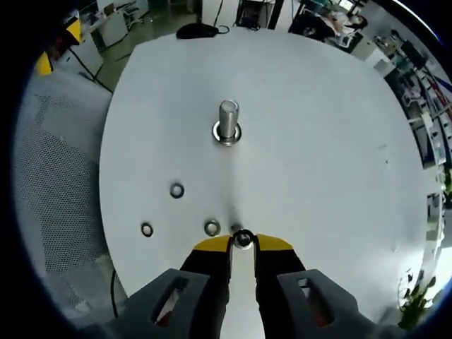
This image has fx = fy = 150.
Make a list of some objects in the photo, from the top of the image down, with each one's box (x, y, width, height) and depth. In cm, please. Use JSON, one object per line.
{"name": "silver metal bolt", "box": [213, 100, 29, 46], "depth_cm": 15.9}
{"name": "metal washer", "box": [212, 121, 30, 25], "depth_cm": 17.5}
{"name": "metal washer", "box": [204, 220, 17, 17], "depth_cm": 16.3}
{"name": "metal washer", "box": [141, 222, 12, 15], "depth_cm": 15.1}
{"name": "silver metal bolt", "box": [232, 229, 22, 20], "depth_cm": 11.8}

